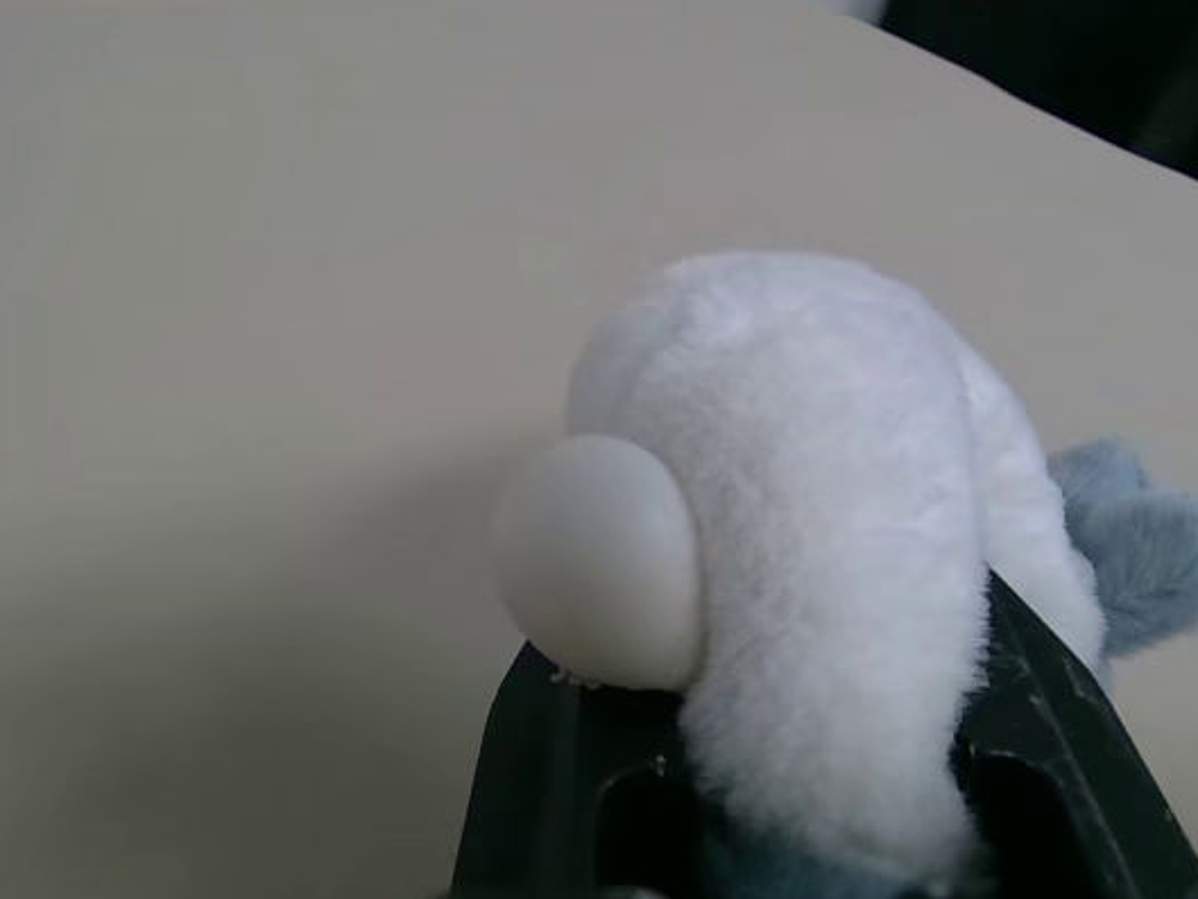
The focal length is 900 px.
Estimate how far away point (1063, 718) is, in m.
0.062
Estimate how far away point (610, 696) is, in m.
0.065
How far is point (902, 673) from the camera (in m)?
0.059
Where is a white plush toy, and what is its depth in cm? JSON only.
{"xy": [786, 487], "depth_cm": 6.1}
